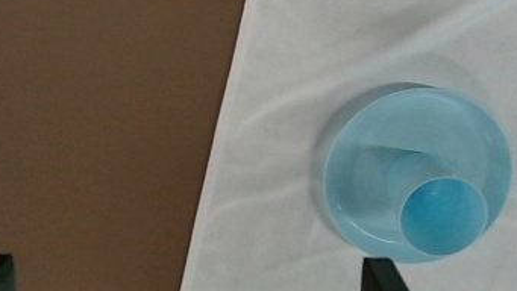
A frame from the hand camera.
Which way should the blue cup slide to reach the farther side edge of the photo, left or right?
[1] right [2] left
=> 2
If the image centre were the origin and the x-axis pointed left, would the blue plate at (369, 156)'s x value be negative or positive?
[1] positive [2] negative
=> 2
